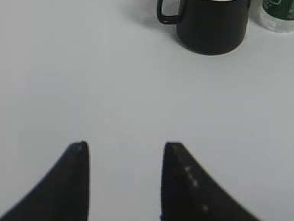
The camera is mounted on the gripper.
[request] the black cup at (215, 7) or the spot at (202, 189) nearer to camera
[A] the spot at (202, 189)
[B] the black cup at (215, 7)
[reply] [A] the spot at (202, 189)
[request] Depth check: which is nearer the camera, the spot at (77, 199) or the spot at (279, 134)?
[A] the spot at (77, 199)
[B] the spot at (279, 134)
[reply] [A] the spot at (77, 199)
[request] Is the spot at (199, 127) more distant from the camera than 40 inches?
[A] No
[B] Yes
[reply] [A] No
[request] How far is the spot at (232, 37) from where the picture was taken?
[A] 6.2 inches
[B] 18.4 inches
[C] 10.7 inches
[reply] [B] 18.4 inches
